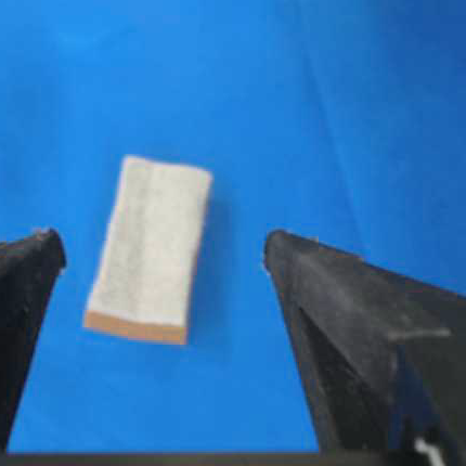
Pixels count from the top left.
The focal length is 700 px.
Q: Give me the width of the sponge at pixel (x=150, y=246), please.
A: I'd put it at 54 millimeters.
